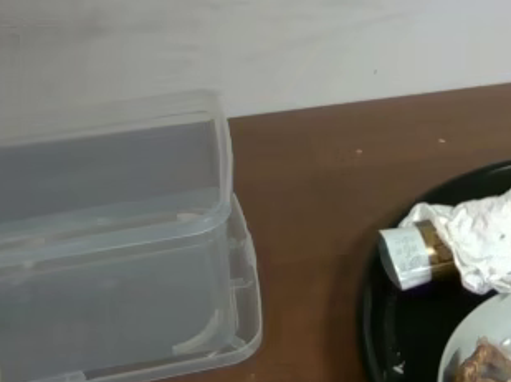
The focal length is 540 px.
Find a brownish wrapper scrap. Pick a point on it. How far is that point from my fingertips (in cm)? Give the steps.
Where the fingertips would meet: at (252, 374), depth ≈ 9.5 cm
Brownish wrapper scrap: at (422, 252), depth ≈ 32.9 cm
Forward = object depth - fingertip depth = 32.9 - 9.5 = 23.4 cm
Right of the fingertips ≈ 10.2 cm
Down from the fingertips ≈ 0.8 cm
Total distance = √(forward² + right² + down²) = √(23.4² + 10.2² + 0.8²) = 25.5 cm
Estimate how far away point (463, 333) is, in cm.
28.2
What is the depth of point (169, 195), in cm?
45.7
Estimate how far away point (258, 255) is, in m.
0.40
